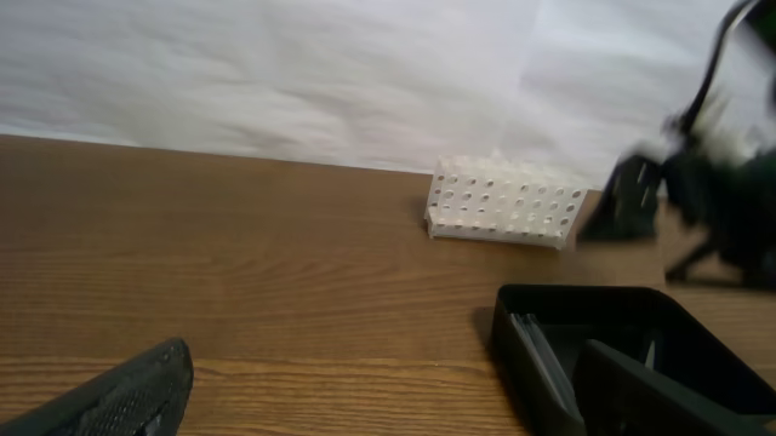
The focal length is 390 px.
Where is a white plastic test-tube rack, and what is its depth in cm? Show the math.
Pixel: (500, 200)
Opposite edges: (430, 195), (578, 209)
Size in pixels = sqrt((578 - 430)^2 + (209 - 195)^2) = 149 px
Physical size ≈ 19.1 cm
Depth = focal length * physical size / size in pixels = 390 * 19.1 / 149 = 50.0 cm
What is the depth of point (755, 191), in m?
0.24
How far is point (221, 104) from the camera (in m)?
0.58
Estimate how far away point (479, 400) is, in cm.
29.8
